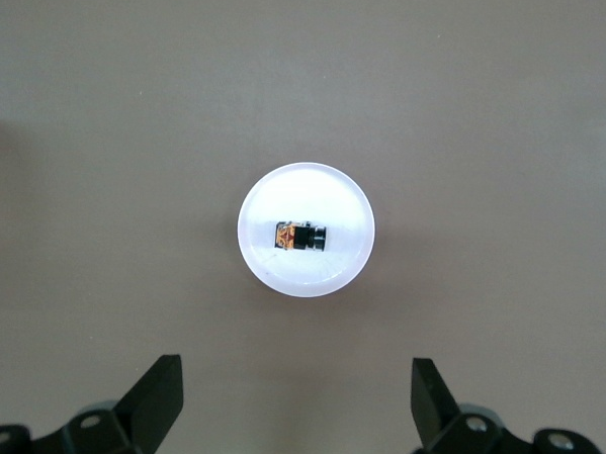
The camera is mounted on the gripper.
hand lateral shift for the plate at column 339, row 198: Right: 3.2 centimetres.
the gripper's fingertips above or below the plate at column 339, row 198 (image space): Below.
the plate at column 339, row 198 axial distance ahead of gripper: 38.2 centimetres.
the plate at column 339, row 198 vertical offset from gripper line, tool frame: Up: 5.2 centimetres.
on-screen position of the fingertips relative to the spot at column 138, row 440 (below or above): Above.
